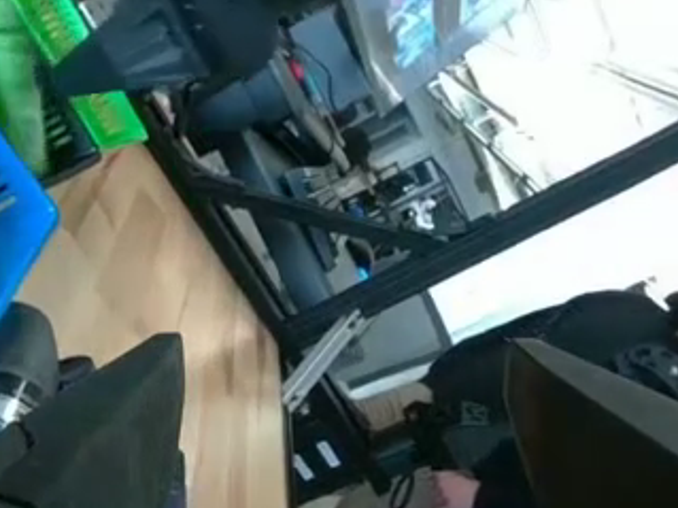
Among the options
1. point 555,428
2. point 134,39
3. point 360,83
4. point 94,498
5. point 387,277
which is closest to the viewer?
point 94,498

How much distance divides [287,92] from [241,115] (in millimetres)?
87

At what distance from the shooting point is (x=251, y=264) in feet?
2.768

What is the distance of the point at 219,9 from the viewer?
29.5 centimetres

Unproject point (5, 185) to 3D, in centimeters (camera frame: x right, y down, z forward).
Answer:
(-15.9, -3.2, 31.5)

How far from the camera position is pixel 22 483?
0.059m

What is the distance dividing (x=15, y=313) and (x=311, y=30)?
111.1cm

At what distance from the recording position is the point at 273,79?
1.037 meters

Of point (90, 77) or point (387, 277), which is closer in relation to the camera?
point (90, 77)

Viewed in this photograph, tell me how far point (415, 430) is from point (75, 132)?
732 mm

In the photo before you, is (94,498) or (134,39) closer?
(94,498)

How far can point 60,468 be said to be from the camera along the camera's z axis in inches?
2.43

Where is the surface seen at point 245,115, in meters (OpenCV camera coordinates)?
(-0.145, -0.212, 1.045)

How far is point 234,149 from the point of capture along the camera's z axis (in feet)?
3.404

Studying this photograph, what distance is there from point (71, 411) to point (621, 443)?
0.062m

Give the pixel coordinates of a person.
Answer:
(664, 387)

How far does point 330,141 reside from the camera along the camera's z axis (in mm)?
1321

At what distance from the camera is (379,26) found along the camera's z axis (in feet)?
4.144
